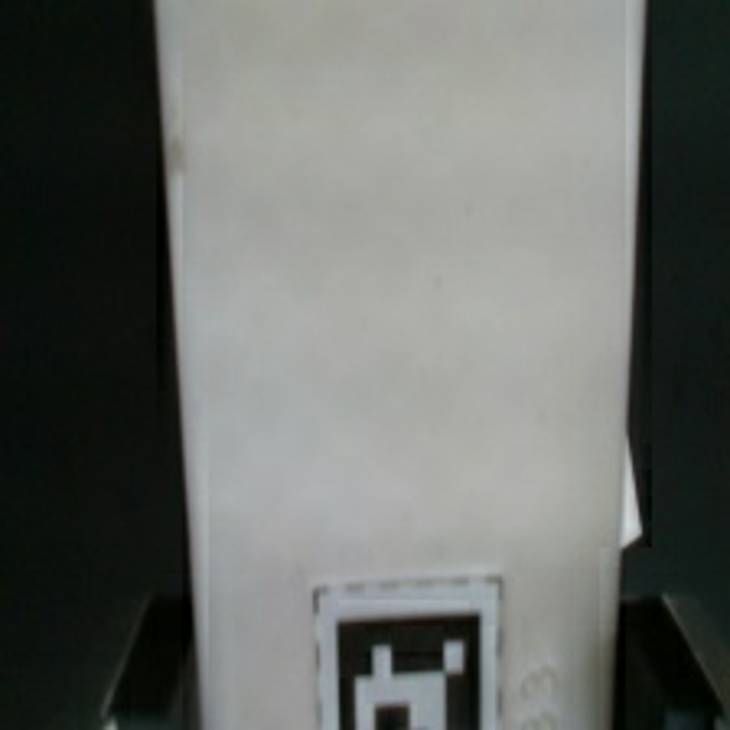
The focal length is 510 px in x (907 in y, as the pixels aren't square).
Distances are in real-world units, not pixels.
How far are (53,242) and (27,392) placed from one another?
4.0cm

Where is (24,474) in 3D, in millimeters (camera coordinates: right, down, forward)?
(-155, 29, 231)

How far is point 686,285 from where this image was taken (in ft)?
0.81

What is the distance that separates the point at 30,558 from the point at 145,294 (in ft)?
0.29

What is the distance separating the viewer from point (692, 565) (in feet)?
0.86

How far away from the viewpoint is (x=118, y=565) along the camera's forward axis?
0.24m

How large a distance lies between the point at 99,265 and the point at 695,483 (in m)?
0.29

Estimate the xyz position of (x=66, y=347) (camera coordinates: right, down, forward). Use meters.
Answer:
(-0.133, -0.003, 0.226)

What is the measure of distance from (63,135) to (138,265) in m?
0.04

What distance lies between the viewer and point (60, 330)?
22.5 centimetres

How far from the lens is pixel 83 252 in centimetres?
22.1

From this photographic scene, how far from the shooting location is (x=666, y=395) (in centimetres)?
25.1

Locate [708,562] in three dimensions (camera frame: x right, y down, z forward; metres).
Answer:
(0.173, 0.058, 0.263)

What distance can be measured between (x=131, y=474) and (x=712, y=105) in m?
0.28

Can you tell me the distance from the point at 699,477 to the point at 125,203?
11.02 inches

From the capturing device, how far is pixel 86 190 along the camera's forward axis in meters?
0.22

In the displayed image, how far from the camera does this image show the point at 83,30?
211mm

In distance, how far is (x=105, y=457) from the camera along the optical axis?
0.23 m
